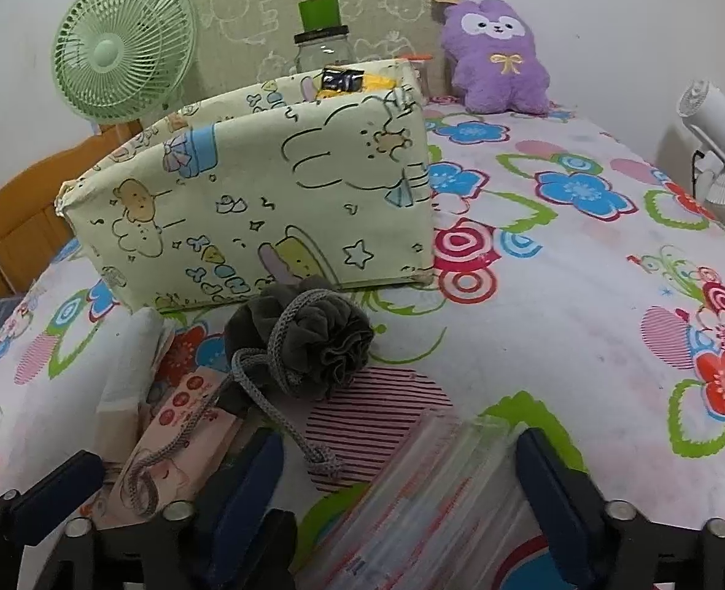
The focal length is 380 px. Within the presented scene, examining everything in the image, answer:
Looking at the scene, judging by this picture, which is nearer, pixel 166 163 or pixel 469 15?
pixel 166 163

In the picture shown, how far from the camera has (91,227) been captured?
162mm

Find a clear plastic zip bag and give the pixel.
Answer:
[414,535]

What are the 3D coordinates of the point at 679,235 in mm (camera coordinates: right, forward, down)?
(214, 189, -49)

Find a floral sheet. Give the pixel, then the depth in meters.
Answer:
[585, 307], 0.157 meters

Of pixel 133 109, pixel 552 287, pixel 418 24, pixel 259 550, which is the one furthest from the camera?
pixel 418 24

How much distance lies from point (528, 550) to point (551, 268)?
142mm

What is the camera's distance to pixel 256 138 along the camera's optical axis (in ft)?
0.454

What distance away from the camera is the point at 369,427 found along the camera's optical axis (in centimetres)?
13.3

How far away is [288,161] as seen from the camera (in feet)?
0.481

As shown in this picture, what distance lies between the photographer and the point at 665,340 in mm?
132

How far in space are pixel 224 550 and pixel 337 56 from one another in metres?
0.505

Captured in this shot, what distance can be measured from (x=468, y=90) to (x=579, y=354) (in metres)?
0.426

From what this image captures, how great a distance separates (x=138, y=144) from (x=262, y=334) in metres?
0.192

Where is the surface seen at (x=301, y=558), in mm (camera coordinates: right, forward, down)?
(-22, 98, 82)

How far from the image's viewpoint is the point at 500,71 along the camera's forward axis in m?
0.406

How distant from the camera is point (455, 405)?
0.133 m

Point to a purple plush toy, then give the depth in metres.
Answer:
(494, 59), 0.405 metres

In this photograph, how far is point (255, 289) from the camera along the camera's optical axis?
19.2cm

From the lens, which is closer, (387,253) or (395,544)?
(395,544)
